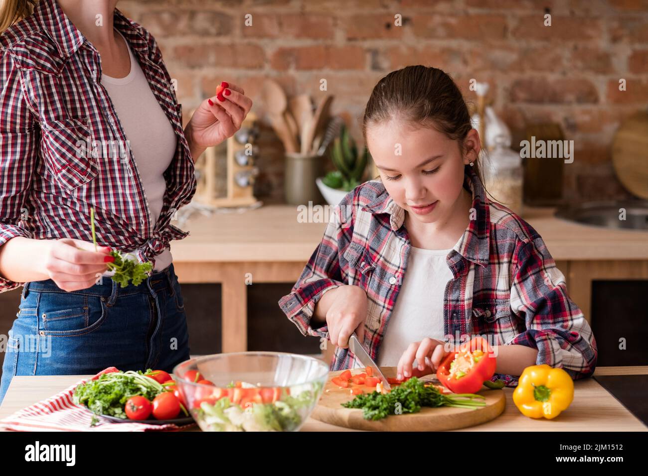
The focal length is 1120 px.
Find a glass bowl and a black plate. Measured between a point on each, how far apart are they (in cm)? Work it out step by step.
Glass bowl: pixel (250, 390), depth: about 135.4 cm
Black plate: pixel (149, 421), depth: about 142.8 cm
Gap in the image plane: about 14.4 cm
Depth gap = 142.8 - 135.4 = 7.4 cm
Distance = sqrt(gap in the image plane^2 + depth gap^2) = sqrt(14.4^2 + 7.4^2) = 16.2 cm
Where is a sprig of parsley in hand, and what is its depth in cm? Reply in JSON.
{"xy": [123, 264], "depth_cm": 157.5}
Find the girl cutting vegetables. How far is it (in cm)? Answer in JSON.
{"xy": [434, 252], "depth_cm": 181.5}
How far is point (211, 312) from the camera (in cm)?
248.9
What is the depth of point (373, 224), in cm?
186.9
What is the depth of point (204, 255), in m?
2.406
